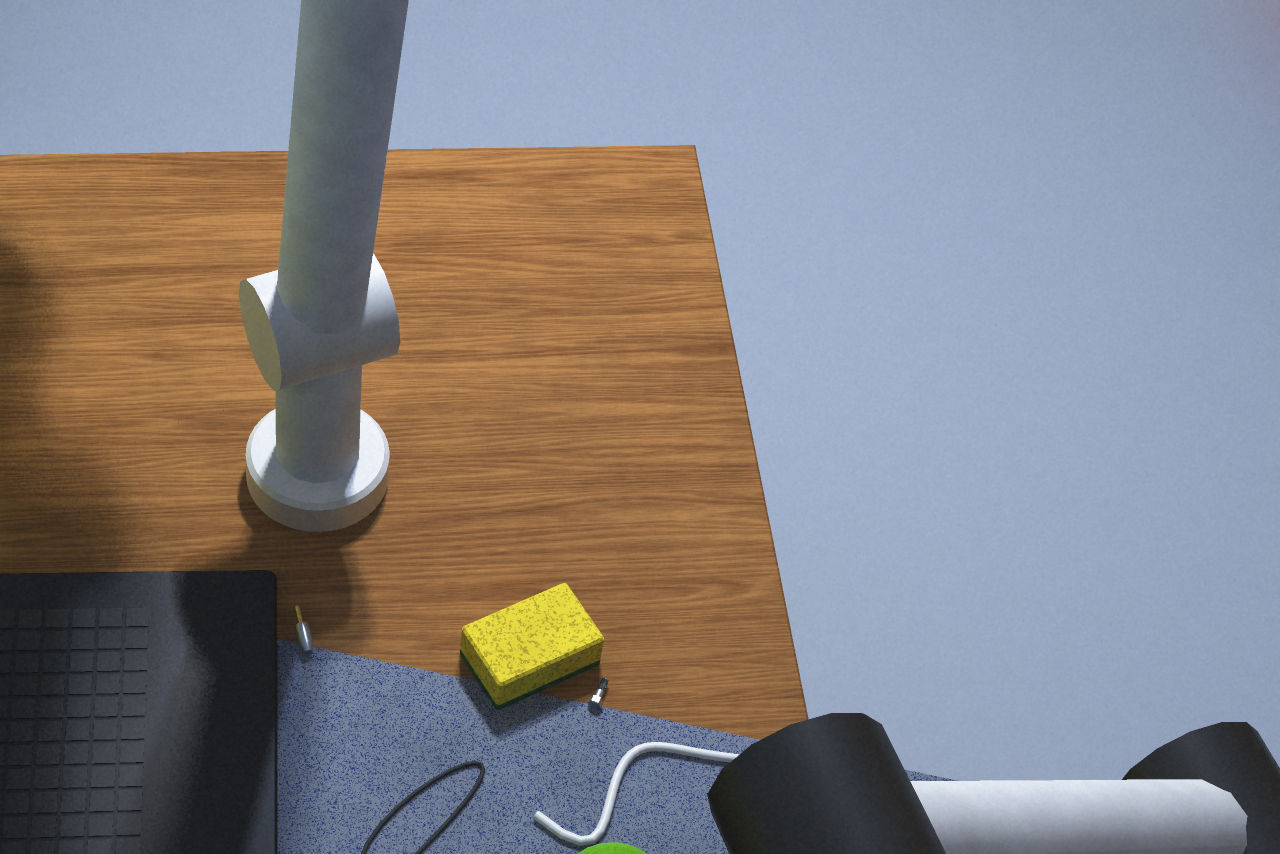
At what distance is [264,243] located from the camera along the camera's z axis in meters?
2.049

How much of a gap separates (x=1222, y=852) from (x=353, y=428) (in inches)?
29.00

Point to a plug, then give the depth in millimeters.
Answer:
(303, 634), 1799 millimeters

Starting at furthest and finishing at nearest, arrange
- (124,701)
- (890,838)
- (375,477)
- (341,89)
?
(375,477) > (124,701) > (341,89) > (890,838)

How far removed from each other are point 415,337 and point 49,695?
0.438m

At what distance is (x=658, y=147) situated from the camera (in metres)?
2.170

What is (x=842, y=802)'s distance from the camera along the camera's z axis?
1.186 meters

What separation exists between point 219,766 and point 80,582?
0.619 feet

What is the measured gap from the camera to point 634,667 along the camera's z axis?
182.5 centimetres

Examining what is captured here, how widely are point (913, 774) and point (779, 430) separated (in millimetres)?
1012

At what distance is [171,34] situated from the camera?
120.72 inches

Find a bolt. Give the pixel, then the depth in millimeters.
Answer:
[598, 695], 1797 millimeters

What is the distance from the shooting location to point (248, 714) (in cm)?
175.0

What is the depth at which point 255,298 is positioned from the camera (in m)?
1.721

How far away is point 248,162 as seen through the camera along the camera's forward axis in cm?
210.5

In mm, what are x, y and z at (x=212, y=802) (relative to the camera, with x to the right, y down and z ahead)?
(-295, 259, 1703)

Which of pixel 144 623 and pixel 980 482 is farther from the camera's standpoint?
pixel 980 482

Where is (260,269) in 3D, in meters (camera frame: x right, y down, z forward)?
(-0.312, -0.130, 2.030)

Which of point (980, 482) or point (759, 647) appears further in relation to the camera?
point (980, 482)
